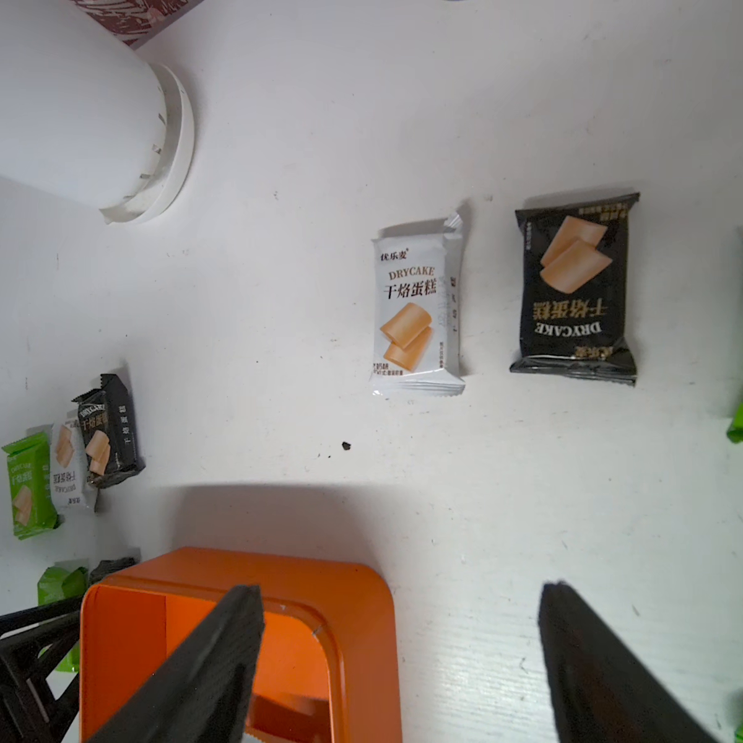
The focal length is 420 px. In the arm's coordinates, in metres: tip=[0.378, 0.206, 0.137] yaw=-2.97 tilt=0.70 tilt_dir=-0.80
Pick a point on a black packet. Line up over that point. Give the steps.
Black packet: pixel (574, 323)
Spot straight below the gripper: (505, 502)
Error right in the picture: about 0.035 m
Error up in the picture: about 0.079 m
Picture right, in the arm's axes = (cos(yaw), sin(yaw)) = (cos(-2.97), sin(-2.97)) = (-0.985, -0.171)
Picture up, in the arm's axes = (-sin(yaw), cos(yaw)) = (0.171, -0.985)
Move = error right * picture right + error up * picture up = 0.035 * (-0.985, -0.171) + 0.079 * (0.171, -0.985) = (-0.021, -0.084) m
Target = tip + move = (0.378, 0.206) + (-0.021, -0.084) = (0.357, 0.122) m
Distance to move = sqrt((-0.021)^2 + (-0.084)^2) = 0.087 m
Lined up to begin with (within 0.02 m)? 0.087 >= 0.02, so no
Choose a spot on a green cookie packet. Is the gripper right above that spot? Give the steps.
Green cookie packet: pixel (33, 514)
Spot straight below the gripper: (505, 502)
Error right in the picture: about -0.396 m
Error up in the picture: about -0.044 m
Picture right, in the arm's axes = (cos(yaw), sin(yaw)) = (cos(-2.97), sin(-2.97)) = (-0.985, -0.171)
Picture up, in the arm's axes = (-sin(yaw), cos(yaw)) = (0.171, -0.985)
Move = error right * picture right + error up * picture up = -0.396 * (-0.985, -0.171) + (-0.044) * (0.171, -0.985) = (0.383, 0.111) m
Target = tip + move = (0.378, 0.206) + (0.383, 0.111) = (0.761, 0.317) m
Distance to move = sqrt(0.383^2 + 0.111^2) = 0.399 m
Lined up (within 0.02 m)? 0.399 >= 0.02, so no
